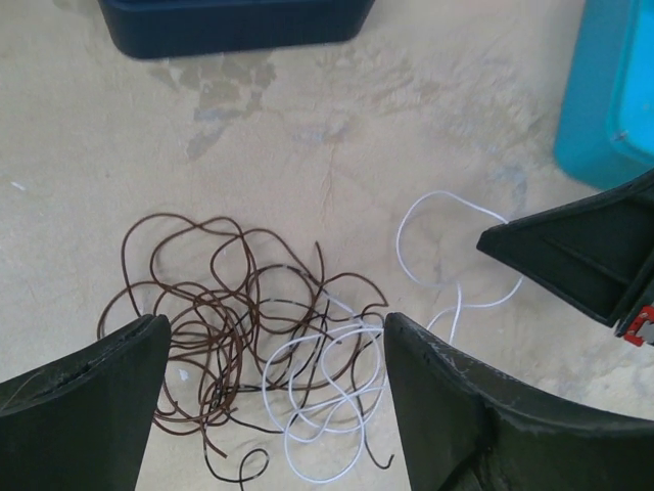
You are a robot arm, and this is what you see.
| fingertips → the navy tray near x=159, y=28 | 0.218m |
